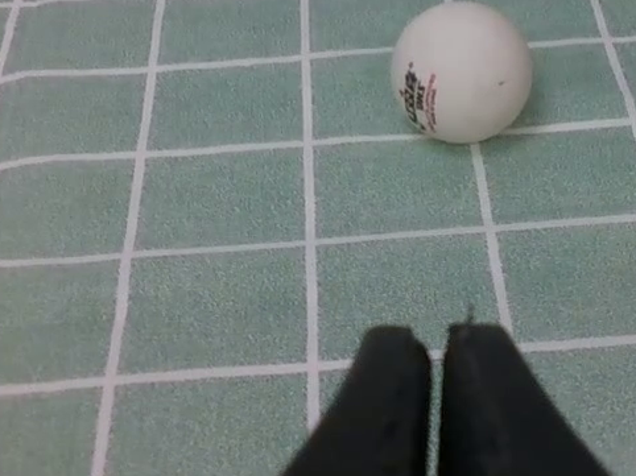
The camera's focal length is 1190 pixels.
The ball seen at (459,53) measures 4 cm across.
